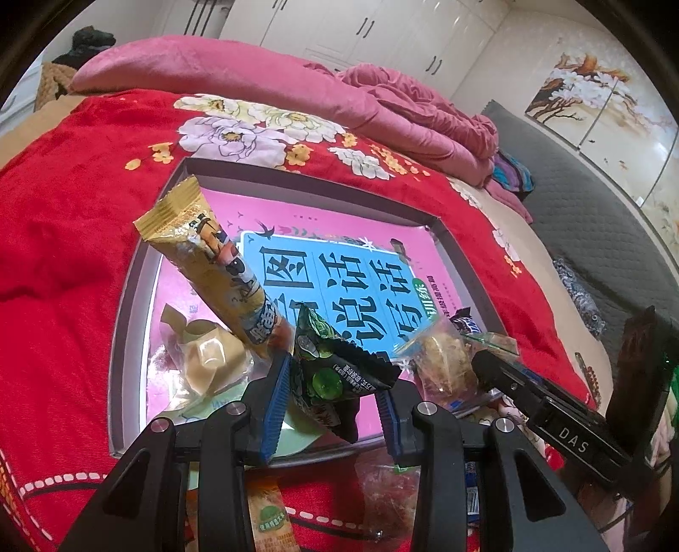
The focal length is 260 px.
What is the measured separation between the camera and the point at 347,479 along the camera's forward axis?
0.391ft

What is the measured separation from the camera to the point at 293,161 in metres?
0.287

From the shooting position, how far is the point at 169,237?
0.072 metres

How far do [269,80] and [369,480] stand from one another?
625 mm

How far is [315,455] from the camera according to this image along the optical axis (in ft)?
0.336

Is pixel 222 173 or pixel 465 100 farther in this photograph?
pixel 465 100

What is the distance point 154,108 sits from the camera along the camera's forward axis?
250 millimetres

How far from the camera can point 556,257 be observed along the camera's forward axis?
1.052m

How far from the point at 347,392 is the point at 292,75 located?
62.9cm

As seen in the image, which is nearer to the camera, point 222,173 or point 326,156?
point 222,173

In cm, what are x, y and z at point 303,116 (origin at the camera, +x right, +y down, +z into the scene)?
(-5.7, -32.4, 40.7)

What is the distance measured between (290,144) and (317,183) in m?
0.102

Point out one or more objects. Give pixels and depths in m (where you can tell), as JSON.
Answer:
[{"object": "orange packet", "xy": [271, 522]}, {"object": "grey tray", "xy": [127, 297], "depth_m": 0.101}, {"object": "cream wrapped pastry", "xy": [208, 361], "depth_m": 0.099}, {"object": "long yellow snack bar", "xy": [203, 263], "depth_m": 0.083}, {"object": "dark green snack packet", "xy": [326, 374], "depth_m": 0.094}, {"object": "clear bag", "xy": [382, 488]}]

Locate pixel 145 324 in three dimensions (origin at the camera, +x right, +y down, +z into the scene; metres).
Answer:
(-0.107, 0.019, 0.120)

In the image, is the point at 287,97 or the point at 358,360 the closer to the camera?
the point at 358,360

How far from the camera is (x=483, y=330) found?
24.2cm

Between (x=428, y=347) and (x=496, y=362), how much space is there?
5.1cm

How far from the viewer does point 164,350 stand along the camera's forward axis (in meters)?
0.119
